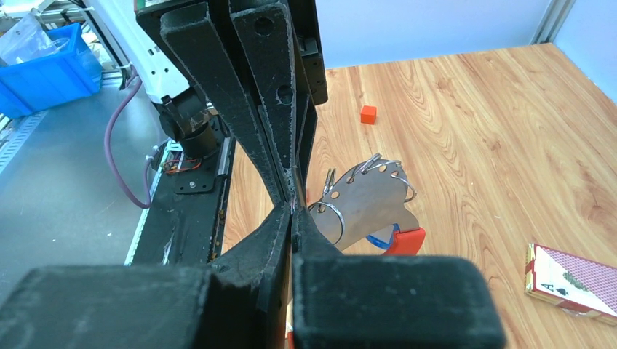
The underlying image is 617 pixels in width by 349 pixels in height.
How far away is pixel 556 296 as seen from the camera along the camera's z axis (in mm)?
361

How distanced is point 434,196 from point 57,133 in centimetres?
78.4

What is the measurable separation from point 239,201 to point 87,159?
34.6cm

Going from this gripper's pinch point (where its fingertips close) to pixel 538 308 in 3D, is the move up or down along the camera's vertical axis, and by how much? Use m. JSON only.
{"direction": "down", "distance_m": 0.146}

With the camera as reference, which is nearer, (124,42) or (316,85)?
(316,85)

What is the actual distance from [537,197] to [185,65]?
0.527 meters

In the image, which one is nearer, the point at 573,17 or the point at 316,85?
the point at 316,85

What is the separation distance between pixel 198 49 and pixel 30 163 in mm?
724

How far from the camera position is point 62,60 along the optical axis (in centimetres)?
67.7

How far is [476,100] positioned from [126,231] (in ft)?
2.225

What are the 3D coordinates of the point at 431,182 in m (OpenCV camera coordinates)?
(0.202, 0.016, 0.501)

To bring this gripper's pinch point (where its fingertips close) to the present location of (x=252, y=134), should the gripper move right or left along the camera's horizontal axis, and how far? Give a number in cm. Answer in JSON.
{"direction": "left", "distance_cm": 2.0}

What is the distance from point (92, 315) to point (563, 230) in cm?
55.5

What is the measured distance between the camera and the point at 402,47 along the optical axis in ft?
2.517

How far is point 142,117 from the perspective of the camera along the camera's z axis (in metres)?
0.685

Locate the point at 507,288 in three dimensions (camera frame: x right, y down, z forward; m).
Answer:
(0.255, 0.146, 0.390)

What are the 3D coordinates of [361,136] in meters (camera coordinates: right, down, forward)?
(0.104, -0.068, 0.583)

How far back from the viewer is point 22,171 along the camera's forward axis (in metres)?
0.616

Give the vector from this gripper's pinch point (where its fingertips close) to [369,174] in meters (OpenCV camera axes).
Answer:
(0.038, -0.017, 0.007)

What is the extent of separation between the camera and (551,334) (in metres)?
0.355

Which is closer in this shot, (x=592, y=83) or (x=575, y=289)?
(x=575, y=289)

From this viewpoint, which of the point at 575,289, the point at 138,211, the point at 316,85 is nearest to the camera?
the point at 316,85

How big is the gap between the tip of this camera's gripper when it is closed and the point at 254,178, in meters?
0.405

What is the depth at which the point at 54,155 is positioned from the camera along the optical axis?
25.05 inches

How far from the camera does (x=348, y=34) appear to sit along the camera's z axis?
74.1 centimetres

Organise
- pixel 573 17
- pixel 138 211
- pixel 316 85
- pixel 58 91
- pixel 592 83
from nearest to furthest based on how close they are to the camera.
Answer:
pixel 316 85
pixel 138 211
pixel 592 83
pixel 573 17
pixel 58 91

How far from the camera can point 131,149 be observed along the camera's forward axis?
623mm
